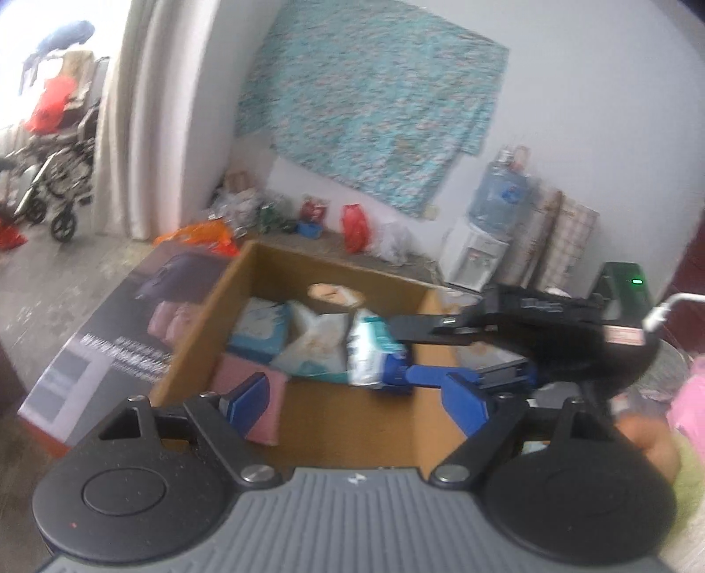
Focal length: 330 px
Who's farther from the camera here, the spot at pixel (344,234) or the spot at pixel (176,281)?
the spot at pixel (344,234)

Who's farther from the camera here, the spot at pixel (194,145) or the spot at pixel (254,233)?
the spot at pixel (254,233)

Who's farther from the camera here, the spot at pixel (272,76) or the spot at pixel (244,275)?
the spot at pixel (272,76)

Depth to the spot at pixel (560,109), please. Measure in centimeters.
148cm

Find the real distance, not the image one, between the spot at pixel (560,109) and the spot at pixel (194,145). Measure in centimeters.
207cm

